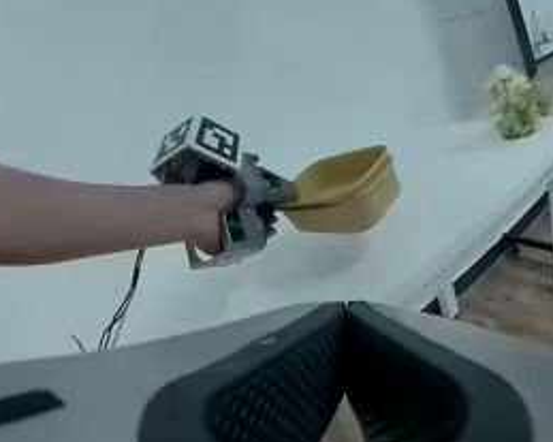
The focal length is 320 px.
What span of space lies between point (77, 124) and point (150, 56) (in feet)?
0.82

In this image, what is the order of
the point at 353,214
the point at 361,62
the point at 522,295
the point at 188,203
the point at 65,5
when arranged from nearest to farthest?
the point at 188,203 → the point at 353,214 → the point at 65,5 → the point at 361,62 → the point at 522,295

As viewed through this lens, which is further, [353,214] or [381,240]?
[381,240]

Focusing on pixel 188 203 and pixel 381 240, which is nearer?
pixel 188 203

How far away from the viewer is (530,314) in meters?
1.00

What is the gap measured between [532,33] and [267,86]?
0.92 meters

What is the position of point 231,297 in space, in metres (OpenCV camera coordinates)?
(-0.065, 0.110, 0.482)

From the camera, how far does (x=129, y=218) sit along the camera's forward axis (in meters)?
0.31

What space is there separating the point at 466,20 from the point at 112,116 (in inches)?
53.76

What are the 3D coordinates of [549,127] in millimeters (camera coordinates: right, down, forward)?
(556, -167, 493)

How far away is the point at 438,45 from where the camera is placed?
1001 mm

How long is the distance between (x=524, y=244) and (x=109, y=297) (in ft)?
5.15

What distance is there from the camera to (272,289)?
1.507 ft

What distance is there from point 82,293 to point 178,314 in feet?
1.70

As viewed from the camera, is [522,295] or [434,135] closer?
[434,135]

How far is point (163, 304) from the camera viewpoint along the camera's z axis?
0.54 m

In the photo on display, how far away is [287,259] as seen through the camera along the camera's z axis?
519mm

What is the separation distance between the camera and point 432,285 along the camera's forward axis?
0.36m

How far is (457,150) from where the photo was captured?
24.05 inches

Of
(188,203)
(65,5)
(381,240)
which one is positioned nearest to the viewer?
(188,203)

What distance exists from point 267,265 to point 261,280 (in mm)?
39

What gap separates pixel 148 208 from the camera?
0.32m

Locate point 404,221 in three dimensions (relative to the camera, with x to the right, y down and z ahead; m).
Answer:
(0.190, 0.005, 0.465)
